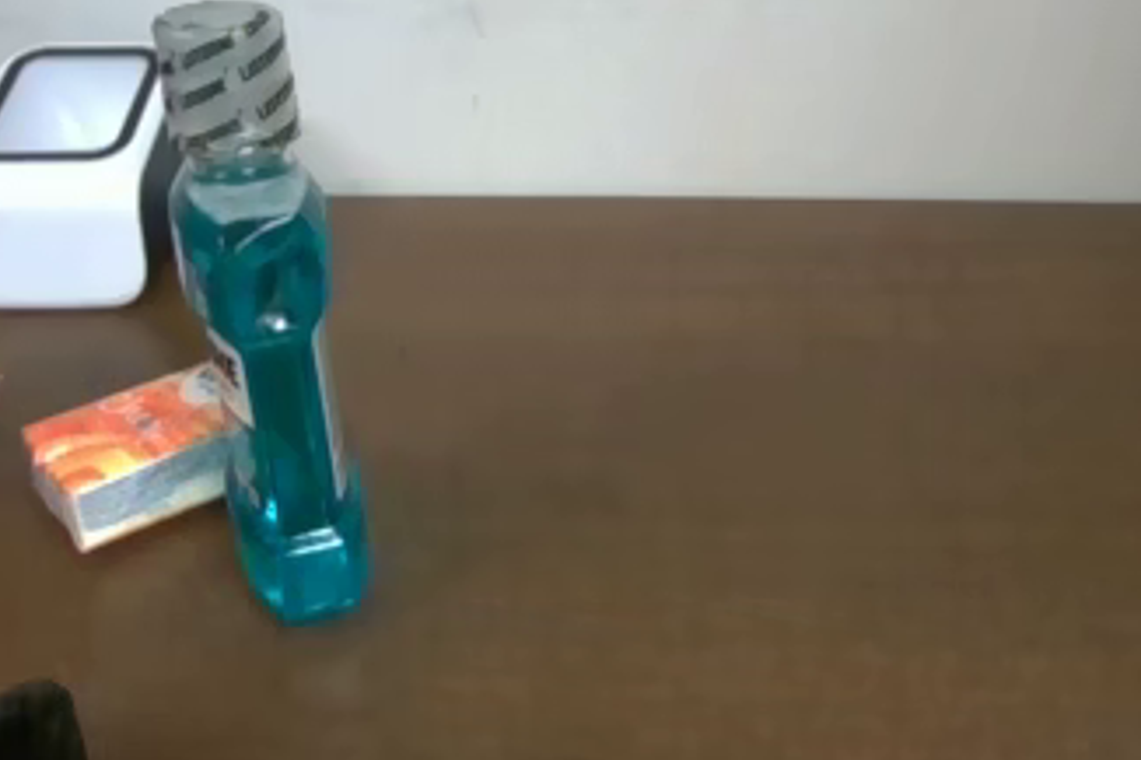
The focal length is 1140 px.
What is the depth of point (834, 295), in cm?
52.8
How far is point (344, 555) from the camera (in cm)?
33.6
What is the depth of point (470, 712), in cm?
31.2
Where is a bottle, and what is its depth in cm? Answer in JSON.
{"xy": [246, 204], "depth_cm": 27.9}
